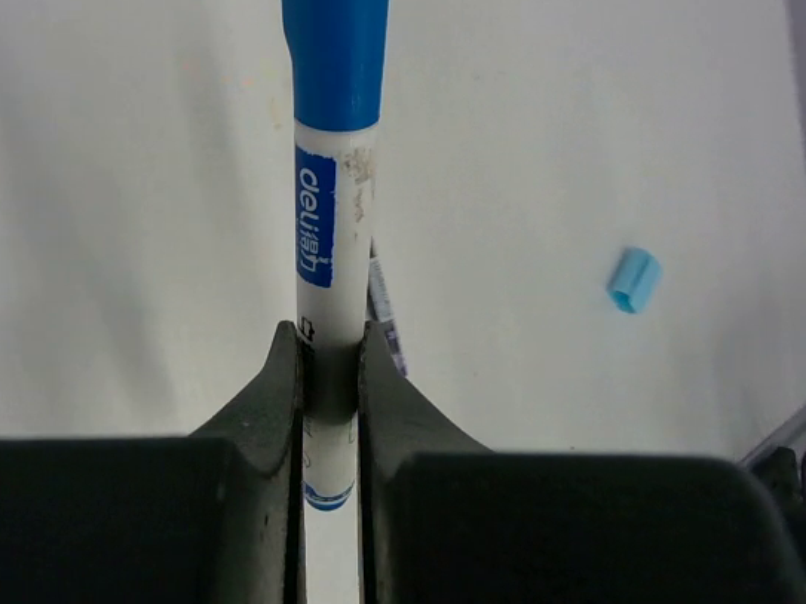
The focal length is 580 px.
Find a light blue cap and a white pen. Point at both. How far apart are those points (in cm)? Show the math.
Light blue cap: pixel (631, 278), depth ≈ 36.9 cm
White pen: pixel (334, 223), depth ≈ 11.0 cm
Gap in the image plane ≈ 18.8 cm
Depth gap = 36.9 - 11.0 = 25.9 cm
Distance = √(gap in the image plane² + depth gap²) = √(18.8² + 25.9²) = 32.0 cm
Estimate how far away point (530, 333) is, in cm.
33.0
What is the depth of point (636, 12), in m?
0.405
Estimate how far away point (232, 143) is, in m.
0.233
